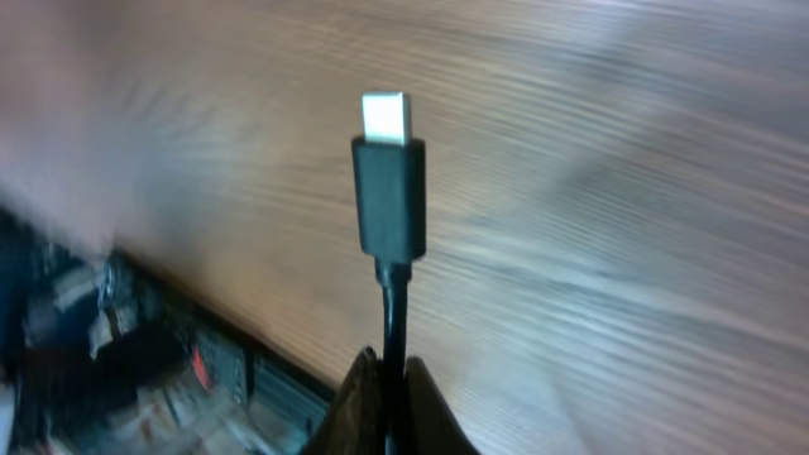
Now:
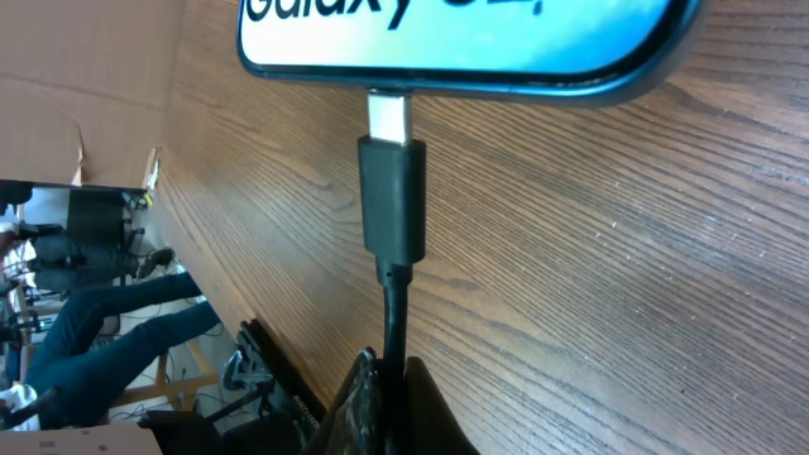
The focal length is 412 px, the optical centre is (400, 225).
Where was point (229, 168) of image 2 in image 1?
[21, 82]
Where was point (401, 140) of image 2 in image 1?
moved
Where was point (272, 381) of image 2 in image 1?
[142, 280]
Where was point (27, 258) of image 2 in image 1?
out of view
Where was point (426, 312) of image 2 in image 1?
[234, 166]
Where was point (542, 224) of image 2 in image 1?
[287, 36]
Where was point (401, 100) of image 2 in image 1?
moved
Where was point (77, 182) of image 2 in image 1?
out of view
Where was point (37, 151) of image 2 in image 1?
out of view
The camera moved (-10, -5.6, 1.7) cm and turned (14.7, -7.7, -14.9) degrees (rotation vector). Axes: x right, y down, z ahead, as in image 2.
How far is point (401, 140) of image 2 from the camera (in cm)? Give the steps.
In image 1: it moved, so can't triangulate
Depth by eye ≈ 7.6 cm
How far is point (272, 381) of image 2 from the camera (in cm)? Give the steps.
In image 1: (142, 280)
Lens distortion: small
With the camera's turn undone = (142, 280) rotated by (-14.7, 7.7, 14.9) degrees = (185, 323)
Shift in x = 185 - 272 = -87 px
Pixels from centre = 185 - 400 = -215 px
Depth = (focal length * move right - pixels from centre * move ahead) / shift = (412 * (-10) - (-215) * 1.7) / (-87) = (-4120 - (-365.5)) / (-87) = -3754.5 / (-87) = 43.2 cm
